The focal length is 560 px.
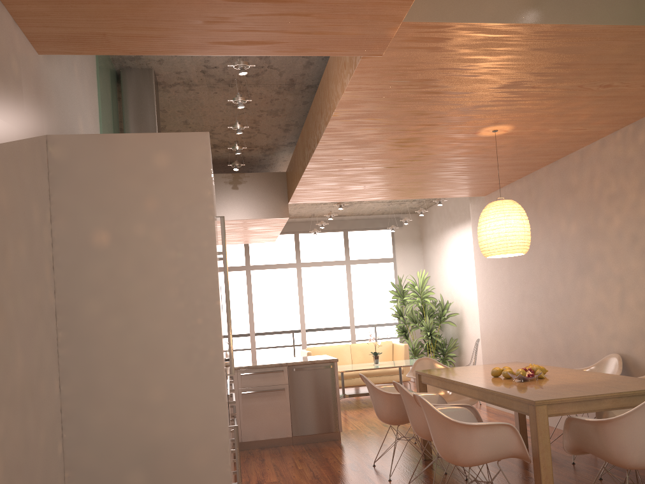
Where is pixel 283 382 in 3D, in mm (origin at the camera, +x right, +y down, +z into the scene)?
(-421, 1523, 6007)

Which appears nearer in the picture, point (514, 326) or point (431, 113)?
point (431, 113)

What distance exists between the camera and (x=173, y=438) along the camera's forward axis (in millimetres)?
2473

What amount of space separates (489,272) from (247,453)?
3860mm

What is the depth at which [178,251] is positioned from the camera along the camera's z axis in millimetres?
2598

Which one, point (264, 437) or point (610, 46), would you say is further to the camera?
point (264, 437)

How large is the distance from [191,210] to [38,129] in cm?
72

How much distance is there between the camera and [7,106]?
6.97ft

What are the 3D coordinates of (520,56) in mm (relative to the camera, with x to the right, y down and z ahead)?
(1145, -1066, 3381)

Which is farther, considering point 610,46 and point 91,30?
point 610,46

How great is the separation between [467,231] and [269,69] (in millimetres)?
5890

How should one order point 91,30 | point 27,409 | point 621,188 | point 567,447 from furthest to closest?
point 621,188 → point 567,447 → point 91,30 → point 27,409

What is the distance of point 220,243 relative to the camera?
8755 millimetres

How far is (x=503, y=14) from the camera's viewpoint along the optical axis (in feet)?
9.81

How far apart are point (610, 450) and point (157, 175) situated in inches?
109

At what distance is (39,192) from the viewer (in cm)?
240

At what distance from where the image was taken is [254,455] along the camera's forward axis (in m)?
5.59

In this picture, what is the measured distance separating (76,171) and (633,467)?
3.23m

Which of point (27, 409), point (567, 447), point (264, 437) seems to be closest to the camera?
point (27, 409)

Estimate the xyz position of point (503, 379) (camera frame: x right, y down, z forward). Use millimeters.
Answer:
(1358, 1025, 4149)

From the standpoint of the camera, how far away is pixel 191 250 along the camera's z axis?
261 cm

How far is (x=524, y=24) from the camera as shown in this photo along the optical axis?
301 centimetres

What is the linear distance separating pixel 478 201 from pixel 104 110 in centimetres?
517
